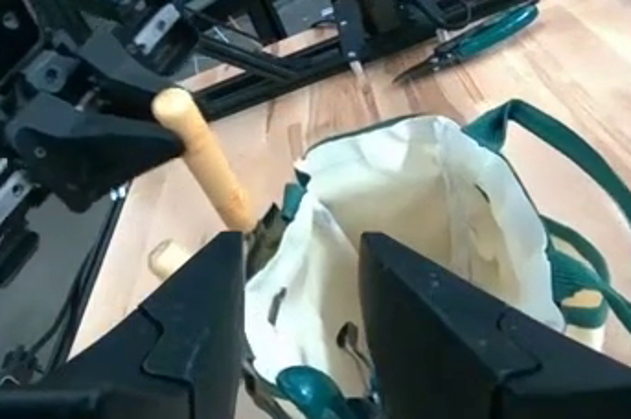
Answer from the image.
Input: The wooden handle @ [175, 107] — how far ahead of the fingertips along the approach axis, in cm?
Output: Estimated 14.8 centimeters.
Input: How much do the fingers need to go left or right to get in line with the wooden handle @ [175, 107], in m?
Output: Roughly 0.044 meters to the left for the wooden handle @ [175, 107].
